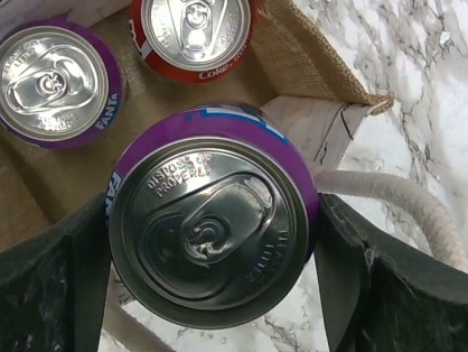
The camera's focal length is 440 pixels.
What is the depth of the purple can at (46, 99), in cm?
20.8
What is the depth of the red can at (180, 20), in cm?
21.6
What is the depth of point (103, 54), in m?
0.215
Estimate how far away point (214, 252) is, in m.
0.119
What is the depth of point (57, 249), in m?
0.094
